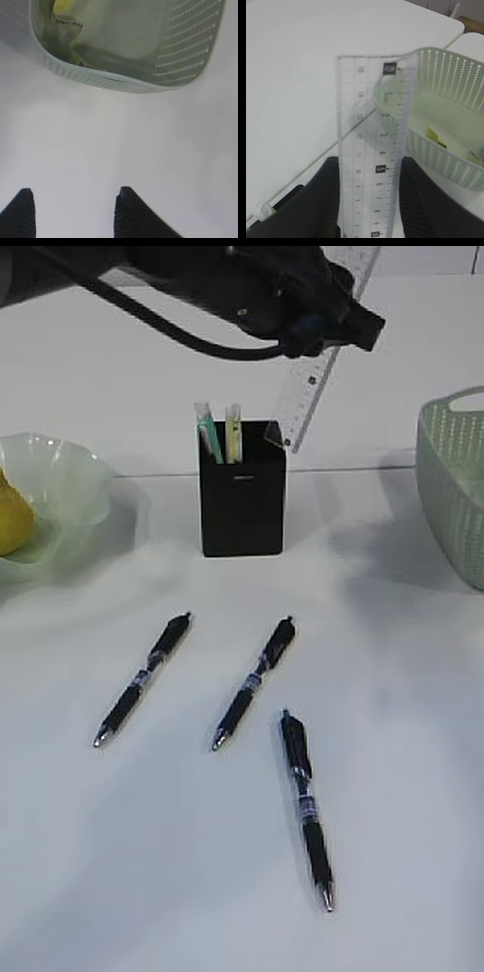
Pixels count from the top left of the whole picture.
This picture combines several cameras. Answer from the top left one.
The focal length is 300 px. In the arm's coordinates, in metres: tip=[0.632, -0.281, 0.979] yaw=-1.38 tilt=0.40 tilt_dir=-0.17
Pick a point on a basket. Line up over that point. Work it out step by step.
Basket: at (124, 78)
Going straight down, the gripper lands at: (44, 149)
Gap right in the picture: about 0.056 m
Gap up in the picture: about 0.062 m
Picture right, in the arm's axes = (cos(yaw), sin(yaw)) = (cos(-1.38), sin(-1.38)) = (0.190, -0.982)
Picture up, in the arm's axes = (-sin(yaw), cos(yaw)) = (0.982, 0.190)
Move = gap right * picture right + gap up * picture up = 0.056 * (0.190, -0.982) + 0.062 * (0.982, 0.190) = (0.072, -0.043) m
Target = tip + move = (0.632, -0.281) + (0.072, -0.043) = (0.704, -0.324) m
Distance to move = sqrt(0.072^2 + (-0.043)^2) = 0.084 m
Lined up to begin with (within 0.02 m)? 0.084 >= 0.02, so no
